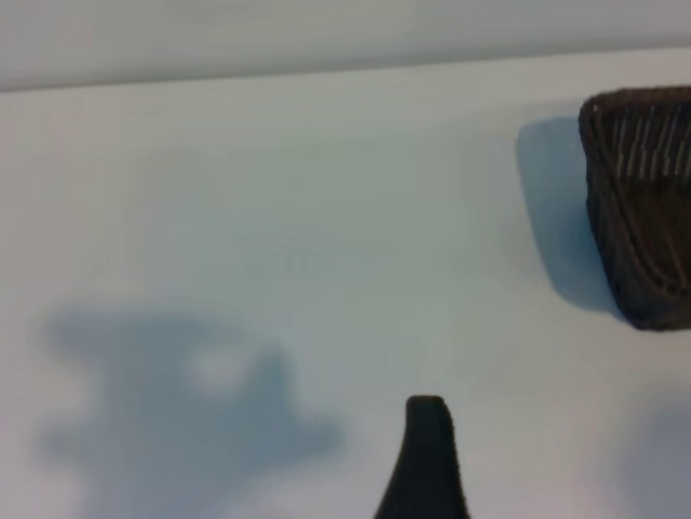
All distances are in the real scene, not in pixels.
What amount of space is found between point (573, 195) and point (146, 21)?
467 mm

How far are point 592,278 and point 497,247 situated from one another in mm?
87

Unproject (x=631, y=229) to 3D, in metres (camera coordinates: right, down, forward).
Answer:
(0.224, -0.013, 0.452)

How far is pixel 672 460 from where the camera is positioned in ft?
1.409

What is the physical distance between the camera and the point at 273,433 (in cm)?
43.8

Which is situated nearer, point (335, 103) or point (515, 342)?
point (515, 342)

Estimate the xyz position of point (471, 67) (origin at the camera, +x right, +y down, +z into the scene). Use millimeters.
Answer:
(133, -200, 629)

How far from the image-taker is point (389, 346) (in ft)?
1.547

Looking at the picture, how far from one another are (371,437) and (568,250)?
24.7cm

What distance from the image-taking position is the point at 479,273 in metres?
0.504

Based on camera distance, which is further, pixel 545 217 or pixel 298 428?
pixel 545 217

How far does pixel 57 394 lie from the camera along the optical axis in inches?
17.79

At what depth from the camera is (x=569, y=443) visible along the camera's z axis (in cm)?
43.5

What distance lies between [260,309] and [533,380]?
236 millimetres

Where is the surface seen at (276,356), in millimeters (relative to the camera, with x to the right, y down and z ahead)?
(-63, 92, 467)

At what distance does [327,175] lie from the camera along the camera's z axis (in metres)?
0.555

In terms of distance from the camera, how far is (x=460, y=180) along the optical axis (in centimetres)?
55.3

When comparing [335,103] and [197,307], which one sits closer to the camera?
[197,307]

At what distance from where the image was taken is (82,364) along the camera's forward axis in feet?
1.521

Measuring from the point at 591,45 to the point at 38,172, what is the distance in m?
0.630

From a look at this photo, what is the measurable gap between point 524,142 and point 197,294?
1.170 ft
